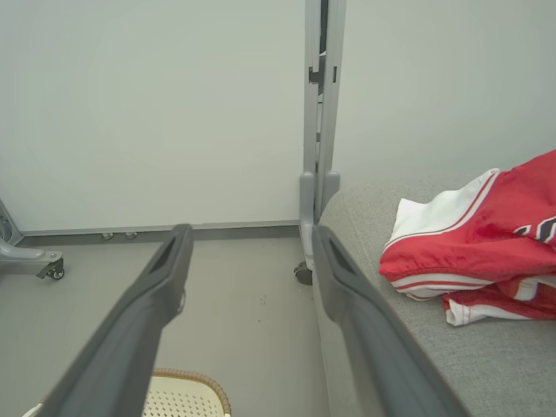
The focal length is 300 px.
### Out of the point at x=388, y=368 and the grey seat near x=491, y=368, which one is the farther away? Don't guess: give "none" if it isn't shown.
The grey seat near x=491, y=368.

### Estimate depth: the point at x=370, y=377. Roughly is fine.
Approx. 62 millimeters.

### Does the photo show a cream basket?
Yep.

